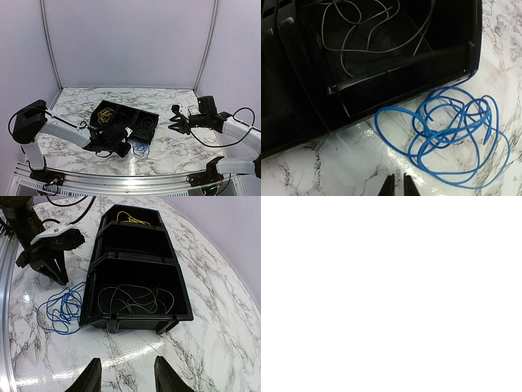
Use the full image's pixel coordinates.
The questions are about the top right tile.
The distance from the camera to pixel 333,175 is 10 cm.
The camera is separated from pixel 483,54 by 15 cm.
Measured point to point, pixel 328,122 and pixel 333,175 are 5 cm apart.
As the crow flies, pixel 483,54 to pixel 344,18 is 16 cm.
